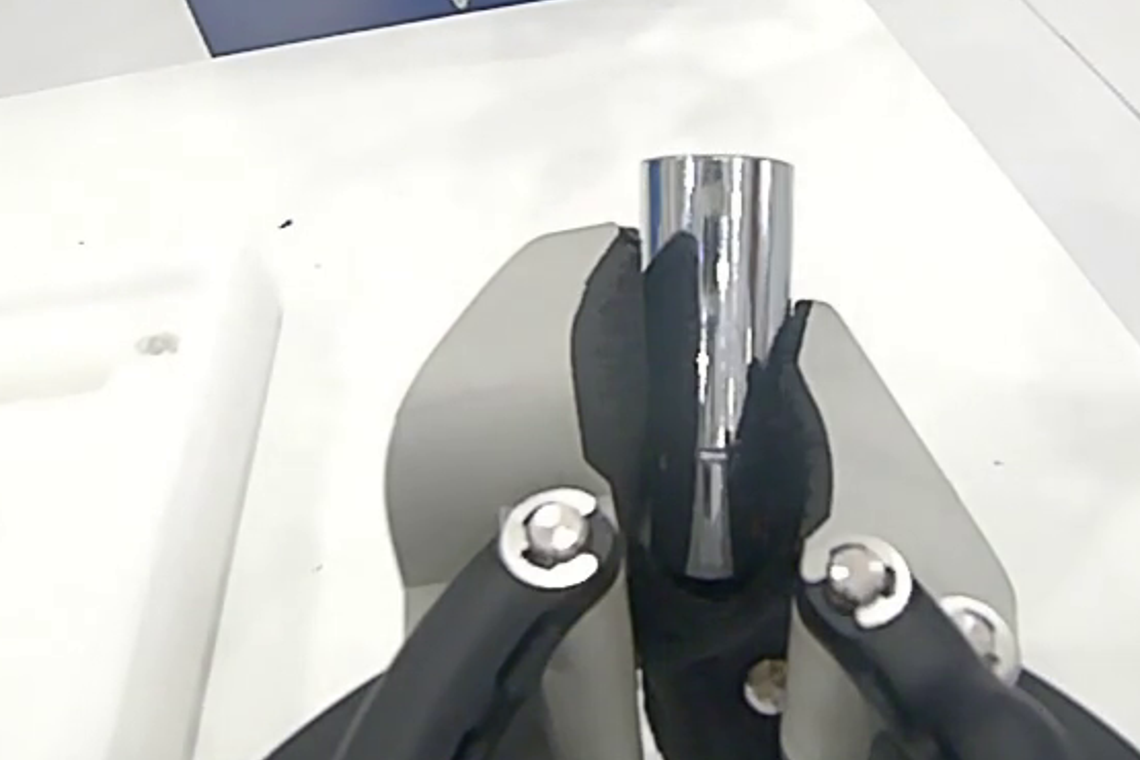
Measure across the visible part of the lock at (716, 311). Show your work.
True span ≈ 5.0 cm
Edge pixels: (716, 155), (716, 580)
Apparent span = 580 - 155 = 425 px
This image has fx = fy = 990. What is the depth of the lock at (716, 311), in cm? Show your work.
Depth = focal length · true span / apparent span = 990 · 5.0 / 425 = 11.6 cm
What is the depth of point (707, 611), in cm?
11.3
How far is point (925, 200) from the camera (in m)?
0.484
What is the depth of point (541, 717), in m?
0.081
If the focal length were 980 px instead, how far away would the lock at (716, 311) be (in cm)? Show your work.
Depth = focal length · true span / apparent span = 980 · 5.0 / 425 = 11.5 cm
